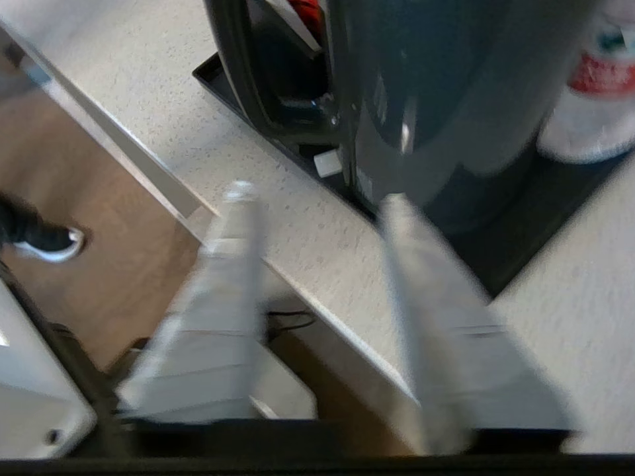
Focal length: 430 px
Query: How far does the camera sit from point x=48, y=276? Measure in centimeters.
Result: About 137.8cm.
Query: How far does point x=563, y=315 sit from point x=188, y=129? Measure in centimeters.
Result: About 35.5cm.
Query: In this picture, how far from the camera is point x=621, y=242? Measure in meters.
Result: About 0.313m.
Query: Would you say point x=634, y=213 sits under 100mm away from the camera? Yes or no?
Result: No.
